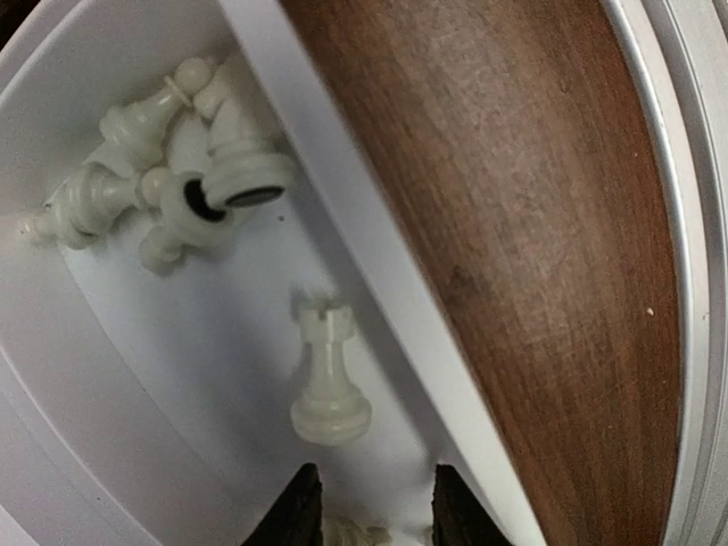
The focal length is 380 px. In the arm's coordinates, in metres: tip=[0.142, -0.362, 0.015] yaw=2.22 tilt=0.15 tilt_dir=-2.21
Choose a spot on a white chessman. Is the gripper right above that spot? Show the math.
White chessman: pixel (332, 412)
Going straight down, the gripper lands at: (378, 472)
Gap right in the image ≈ -0.009 m
Gap up in the image ≈ 0.031 m
Image right, in the arm's axes = (cos(yaw), sin(yaw)) = (cos(2.22), sin(2.22)) = (-0.605, 0.797)
Image up, in the arm's axes = (-sin(yaw), cos(yaw)) = (-0.797, -0.605)
Move = gap right · image right + gap up · image up = -0.009 · (-0.605, 0.797) + 0.031 · (-0.797, -0.605) = (-0.019, -0.026) m
Target = tip + move = (0.142, -0.362) + (-0.019, -0.026) = (0.123, -0.388) m
Distance to move = √((-0.019)² + (-0.026)²) = 0.032 m
Lined up (within 0.02 m)? 0.032 ≥ 0.02, so no
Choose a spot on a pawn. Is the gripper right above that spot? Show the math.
Pawn: pixel (134, 127)
Going straight down, the gripper lands at: (378, 472)
Gap right in the image ≈ -0.046 m
Gap up in the image ≈ 0.089 m
Image right, in the arm's axes = (cos(yaw), sin(yaw)) = (cos(2.22), sin(2.22)) = (-0.605, 0.797)
Image up, in the arm's axes = (-sin(yaw), cos(yaw)) = (-0.797, -0.605)
Move = gap right · image right + gap up · image up = -0.046 · (-0.605, 0.797) + 0.089 · (-0.797, -0.605) = (-0.043, -0.091) m
Target = tip + move = (0.142, -0.362) + (-0.043, -0.091) = (0.099, -0.453) m
Distance to move = √((-0.043)² + (-0.091)²) = 0.101 m
Lined up (within 0.02 m)? 0.101 ≥ 0.02, so no
